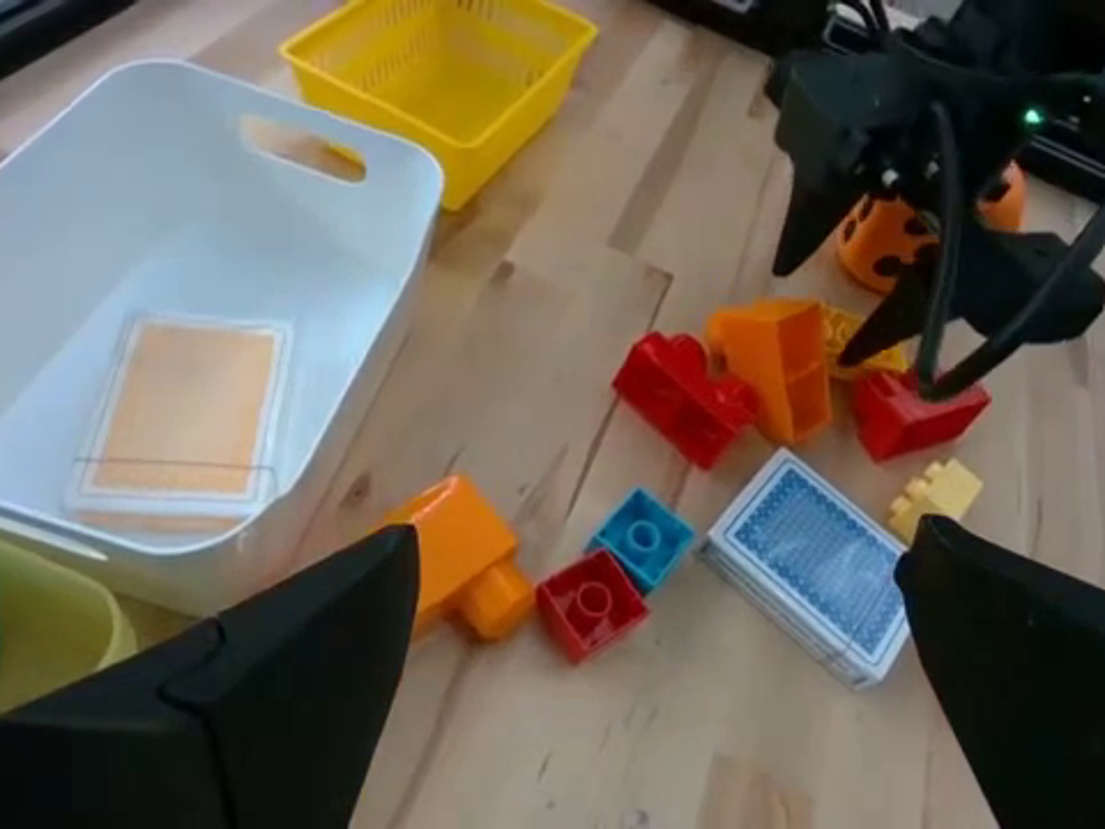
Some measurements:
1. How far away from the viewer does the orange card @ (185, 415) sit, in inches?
11.2 in
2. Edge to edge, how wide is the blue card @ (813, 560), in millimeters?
91 mm
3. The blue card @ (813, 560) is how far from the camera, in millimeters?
321 mm
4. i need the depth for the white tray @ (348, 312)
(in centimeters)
34.6 cm
